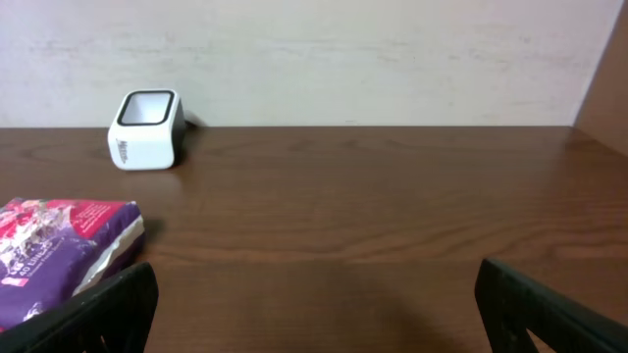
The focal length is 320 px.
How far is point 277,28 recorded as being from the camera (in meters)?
0.525

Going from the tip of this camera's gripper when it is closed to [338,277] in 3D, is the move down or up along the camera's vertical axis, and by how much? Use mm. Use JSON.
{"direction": "down", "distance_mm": 63}

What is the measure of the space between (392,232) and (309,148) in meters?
0.230

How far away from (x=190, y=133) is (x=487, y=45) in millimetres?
551

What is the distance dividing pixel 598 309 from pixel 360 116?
434mm

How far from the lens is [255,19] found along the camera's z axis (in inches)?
20.32

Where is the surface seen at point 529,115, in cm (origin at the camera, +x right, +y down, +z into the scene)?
(42.7, -11.8, 61.8)

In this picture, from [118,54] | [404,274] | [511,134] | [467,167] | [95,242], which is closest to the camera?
[95,242]

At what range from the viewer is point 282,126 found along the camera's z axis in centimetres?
61.4

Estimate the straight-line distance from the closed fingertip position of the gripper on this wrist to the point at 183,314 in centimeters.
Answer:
22.1

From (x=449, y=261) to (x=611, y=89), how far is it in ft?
1.662

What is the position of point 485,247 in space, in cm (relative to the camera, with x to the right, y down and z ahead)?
(18.5, 7.7, 33.6)

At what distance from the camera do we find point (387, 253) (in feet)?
1.082

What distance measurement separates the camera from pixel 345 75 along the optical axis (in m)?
0.568

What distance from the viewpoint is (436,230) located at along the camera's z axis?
0.359 metres

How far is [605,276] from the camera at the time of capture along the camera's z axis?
0.996ft

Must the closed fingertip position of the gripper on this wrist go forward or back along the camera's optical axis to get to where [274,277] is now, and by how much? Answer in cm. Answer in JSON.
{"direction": "forward", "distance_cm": 20.8}

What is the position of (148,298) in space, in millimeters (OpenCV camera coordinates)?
(-45, 34, 87)

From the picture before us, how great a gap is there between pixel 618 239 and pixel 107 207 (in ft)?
1.752

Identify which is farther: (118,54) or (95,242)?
(118,54)

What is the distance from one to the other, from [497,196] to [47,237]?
49.0 centimetres

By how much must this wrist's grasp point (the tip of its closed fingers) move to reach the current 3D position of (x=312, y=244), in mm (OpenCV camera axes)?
(2, 40, 246)

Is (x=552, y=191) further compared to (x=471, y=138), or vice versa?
(x=471, y=138)

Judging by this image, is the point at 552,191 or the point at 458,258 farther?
the point at 552,191

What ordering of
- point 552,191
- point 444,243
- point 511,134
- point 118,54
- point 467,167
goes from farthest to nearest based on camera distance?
1. point 511,134
2. point 118,54
3. point 467,167
4. point 552,191
5. point 444,243

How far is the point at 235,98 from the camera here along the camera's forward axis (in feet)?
1.912

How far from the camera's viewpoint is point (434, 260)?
1.052ft
